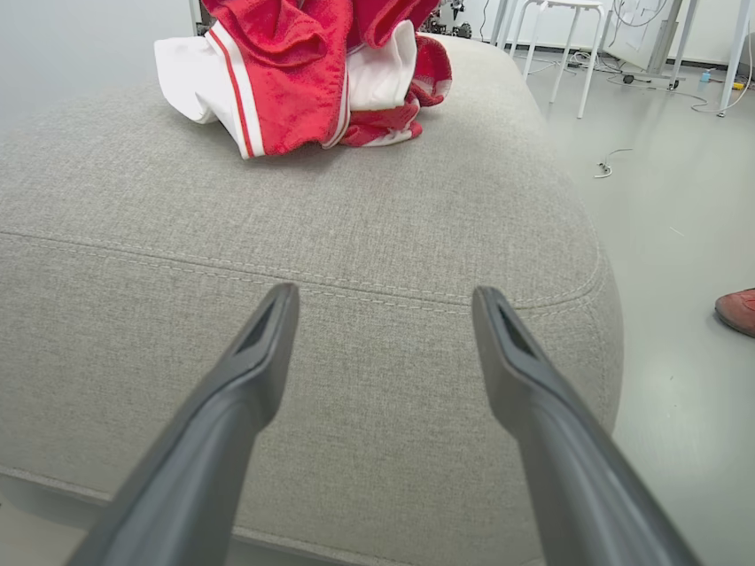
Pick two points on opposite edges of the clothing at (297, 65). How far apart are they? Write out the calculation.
True size ≈ 23.3 cm
Edge pixels: (157, 65), (450, 65)
Apparent size = 450 - 157 = 293 px
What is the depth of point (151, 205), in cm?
25.3
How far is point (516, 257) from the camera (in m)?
0.24
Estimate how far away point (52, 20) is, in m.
0.73
